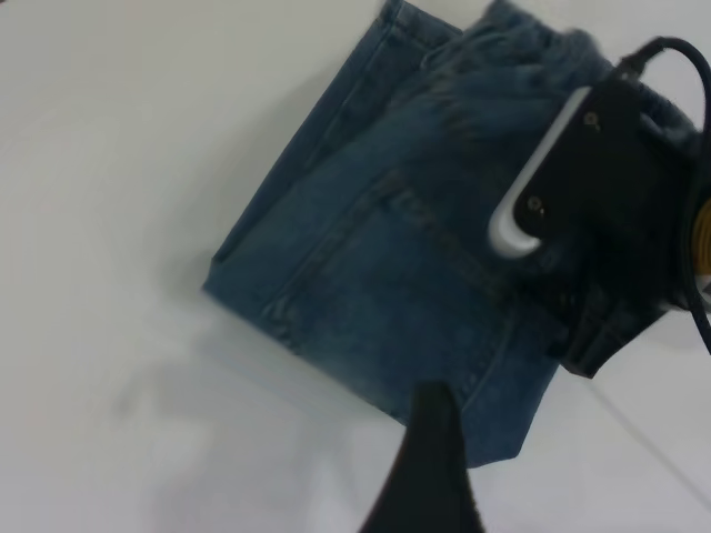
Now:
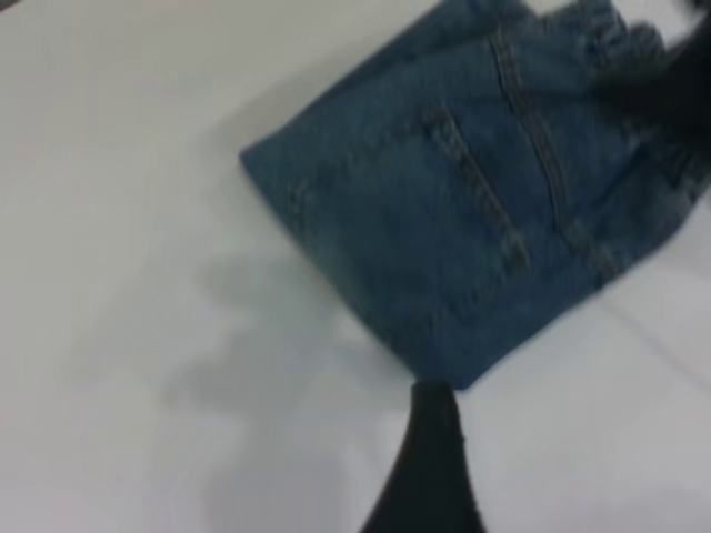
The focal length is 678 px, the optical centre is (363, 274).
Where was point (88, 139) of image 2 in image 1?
[64, 145]
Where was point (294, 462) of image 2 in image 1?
[266, 514]
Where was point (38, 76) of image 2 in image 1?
[14, 72]
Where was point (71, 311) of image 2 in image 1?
[31, 333]
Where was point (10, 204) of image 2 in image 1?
out of view
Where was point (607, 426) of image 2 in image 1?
[602, 491]
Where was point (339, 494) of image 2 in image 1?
out of view
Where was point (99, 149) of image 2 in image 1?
[75, 156]
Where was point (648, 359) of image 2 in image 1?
[648, 420]
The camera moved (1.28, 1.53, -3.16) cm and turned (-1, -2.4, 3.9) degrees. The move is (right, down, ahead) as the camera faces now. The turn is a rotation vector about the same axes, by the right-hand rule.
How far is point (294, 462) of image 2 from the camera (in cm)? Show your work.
Same point in image 1: (266, 514)
Lens distortion: small
Without the rotation = (266, 514) rotated by (1, 2.4, -3.9) degrees = (311, 505)
Shift in y = 505 - 462 = 43 px
Pixels from centre = 505 - 274 = 231 px
Depth = (focal length * move down - pixels from centre * move ahead) / shift = (678 * 1.53 - 231 * (-3.16)) / 43 = (1037.34 - (-729.96)) / 43 = 1767.3 / 43 = 41.1 cm
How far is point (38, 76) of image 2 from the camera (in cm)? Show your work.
Same point in image 1: (14, 72)
Lens distortion: small
Without the rotation = (14, 72) rotated by (1, 2.4, -3.9) degrees = (35, 86)
Shift in y = 86 - 76 = 10 px
Pixels from centre = 86 - 274 = -188 px
Depth = (focal length * move down - pixels from centre * move ahead) / shift = (678 * 1.53 - (-188) * (-3.16)) / 10 = (1037.34 - 594.08) / 10 = 443.26 / 10 = 44.3 cm
